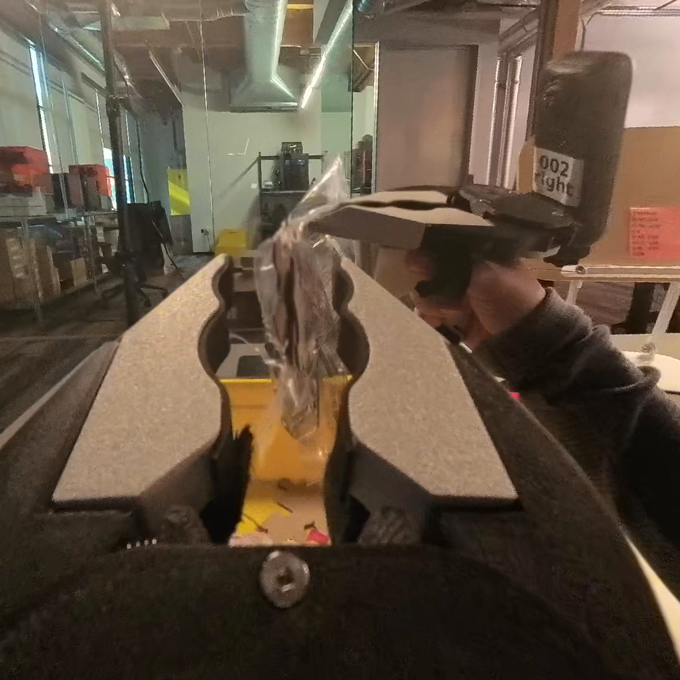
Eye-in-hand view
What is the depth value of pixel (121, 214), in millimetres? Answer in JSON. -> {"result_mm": 758}
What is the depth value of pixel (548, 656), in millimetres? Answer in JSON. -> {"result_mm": 51}
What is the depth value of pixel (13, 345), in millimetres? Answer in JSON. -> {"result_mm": 2570}
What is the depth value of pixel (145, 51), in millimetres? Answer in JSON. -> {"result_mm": 4322}
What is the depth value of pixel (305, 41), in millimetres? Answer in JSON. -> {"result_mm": 4554}
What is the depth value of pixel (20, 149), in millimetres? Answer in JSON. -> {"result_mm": 3011}
